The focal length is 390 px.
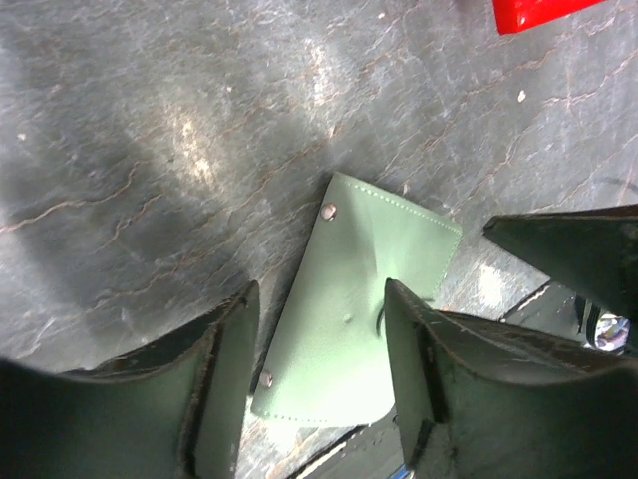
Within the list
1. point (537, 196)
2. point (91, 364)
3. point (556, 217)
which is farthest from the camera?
point (537, 196)

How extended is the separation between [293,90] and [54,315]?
105 mm

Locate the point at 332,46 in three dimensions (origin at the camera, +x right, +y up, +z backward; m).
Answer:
(0.003, 0.071, -0.143)

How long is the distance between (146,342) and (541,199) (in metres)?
0.257

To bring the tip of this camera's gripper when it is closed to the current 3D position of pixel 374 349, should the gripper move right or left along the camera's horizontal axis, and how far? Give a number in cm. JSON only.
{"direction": "right", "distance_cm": 2.4}

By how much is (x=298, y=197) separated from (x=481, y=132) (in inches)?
4.58

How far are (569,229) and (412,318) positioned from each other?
0.356 feet

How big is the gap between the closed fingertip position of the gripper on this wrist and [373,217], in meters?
0.036

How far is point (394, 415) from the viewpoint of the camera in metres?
0.234

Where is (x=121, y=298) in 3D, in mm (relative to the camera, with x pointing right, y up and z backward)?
(-65, -19, -124)

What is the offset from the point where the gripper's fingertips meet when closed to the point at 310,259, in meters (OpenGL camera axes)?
(-0.004, 0.012, -0.005)

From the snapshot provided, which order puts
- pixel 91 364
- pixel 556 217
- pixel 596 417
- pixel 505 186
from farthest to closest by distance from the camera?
pixel 505 186 > pixel 556 217 > pixel 91 364 > pixel 596 417

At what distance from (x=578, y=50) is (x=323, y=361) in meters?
0.244

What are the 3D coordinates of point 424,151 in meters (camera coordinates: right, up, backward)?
(0.047, 0.042, -0.186)

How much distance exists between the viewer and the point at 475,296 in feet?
0.824

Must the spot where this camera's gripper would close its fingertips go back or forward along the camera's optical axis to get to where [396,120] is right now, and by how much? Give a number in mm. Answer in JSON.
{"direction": "forward", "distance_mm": 21}

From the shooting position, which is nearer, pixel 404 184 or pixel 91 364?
pixel 91 364

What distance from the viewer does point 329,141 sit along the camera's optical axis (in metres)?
0.153

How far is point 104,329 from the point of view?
0.124m

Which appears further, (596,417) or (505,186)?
(505,186)

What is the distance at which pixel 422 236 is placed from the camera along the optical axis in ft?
0.567

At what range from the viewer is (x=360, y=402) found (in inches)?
7.12

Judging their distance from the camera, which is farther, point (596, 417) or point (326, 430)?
point (326, 430)

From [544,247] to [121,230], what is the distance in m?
0.177

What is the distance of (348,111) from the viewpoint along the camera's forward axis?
15.4 cm

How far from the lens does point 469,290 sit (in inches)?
9.63

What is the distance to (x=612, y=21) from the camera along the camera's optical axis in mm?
254
